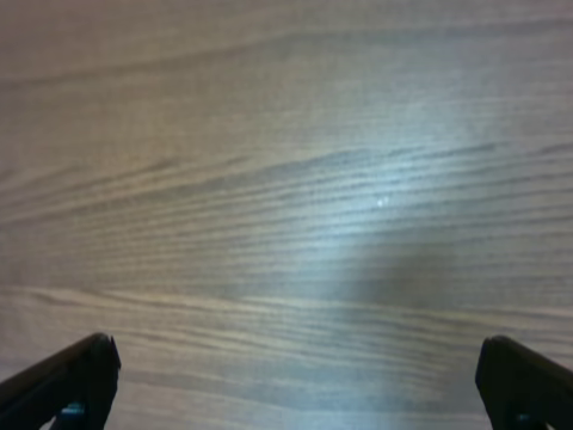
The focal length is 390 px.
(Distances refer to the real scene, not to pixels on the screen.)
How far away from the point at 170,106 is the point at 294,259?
177 millimetres

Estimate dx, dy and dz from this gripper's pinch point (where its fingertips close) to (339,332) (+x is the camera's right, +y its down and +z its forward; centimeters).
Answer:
(4.0, 5.9, 21.3)

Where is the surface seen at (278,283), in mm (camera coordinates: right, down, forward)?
(-6, 57, 322)

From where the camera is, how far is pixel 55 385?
0.073 meters

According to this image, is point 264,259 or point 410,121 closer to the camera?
point 410,121

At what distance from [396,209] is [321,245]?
2.58 inches

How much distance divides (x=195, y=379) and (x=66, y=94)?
298mm

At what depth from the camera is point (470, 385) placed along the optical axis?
0.924 ft

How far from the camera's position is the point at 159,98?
1.162 ft

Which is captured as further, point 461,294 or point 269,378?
point 269,378

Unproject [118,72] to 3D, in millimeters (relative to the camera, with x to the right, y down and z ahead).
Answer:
(-157, -134, 366)

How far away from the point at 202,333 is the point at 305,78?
23.5 centimetres

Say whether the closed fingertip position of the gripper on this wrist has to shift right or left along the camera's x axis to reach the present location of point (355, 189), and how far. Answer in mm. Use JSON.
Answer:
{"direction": "right", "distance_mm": 52}

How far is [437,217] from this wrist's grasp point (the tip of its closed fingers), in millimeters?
226

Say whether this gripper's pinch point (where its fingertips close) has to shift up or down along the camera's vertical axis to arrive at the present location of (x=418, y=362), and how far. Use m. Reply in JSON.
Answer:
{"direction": "down", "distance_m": 0.078}

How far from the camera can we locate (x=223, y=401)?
33.5cm

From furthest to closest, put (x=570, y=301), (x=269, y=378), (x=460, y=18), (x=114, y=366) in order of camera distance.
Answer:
(x=269, y=378)
(x=460, y=18)
(x=570, y=301)
(x=114, y=366)

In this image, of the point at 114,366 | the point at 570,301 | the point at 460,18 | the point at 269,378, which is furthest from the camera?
the point at 269,378

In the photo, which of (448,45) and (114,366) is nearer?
(114,366)

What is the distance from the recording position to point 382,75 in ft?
0.987

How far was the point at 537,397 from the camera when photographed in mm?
72

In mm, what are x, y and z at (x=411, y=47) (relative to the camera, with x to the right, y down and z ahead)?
(97, -130, 295)

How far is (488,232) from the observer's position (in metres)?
0.279

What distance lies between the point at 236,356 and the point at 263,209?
12.7 centimetres

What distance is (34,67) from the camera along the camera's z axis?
0.394 metres

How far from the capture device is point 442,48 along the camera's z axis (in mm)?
289

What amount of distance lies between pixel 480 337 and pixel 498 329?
0.014m
